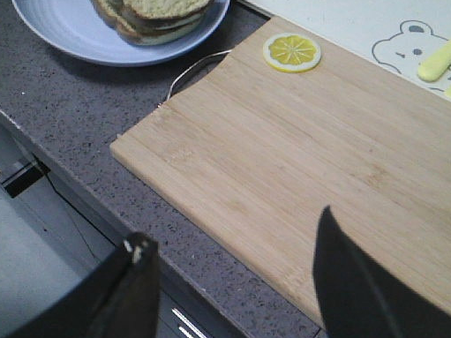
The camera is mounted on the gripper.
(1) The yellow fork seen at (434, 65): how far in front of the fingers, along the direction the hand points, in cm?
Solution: It's 34.0 cm.
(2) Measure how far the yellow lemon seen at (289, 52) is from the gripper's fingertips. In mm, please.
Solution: approx 346 mm
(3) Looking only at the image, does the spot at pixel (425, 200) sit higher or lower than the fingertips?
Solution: The spot at pixel (425, 200) is higher in the image.
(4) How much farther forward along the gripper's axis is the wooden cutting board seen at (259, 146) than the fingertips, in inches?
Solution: About 9.6 in.
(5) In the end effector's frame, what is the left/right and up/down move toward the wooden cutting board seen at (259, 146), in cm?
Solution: Move 2.5 cm right and 6.2 cm down.
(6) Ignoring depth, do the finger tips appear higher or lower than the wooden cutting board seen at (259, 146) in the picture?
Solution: In the picture, the finger tips appear lower than the wooden cutting board seen at (259, 146).
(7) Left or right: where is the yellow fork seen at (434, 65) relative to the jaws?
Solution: Right, no doubt.
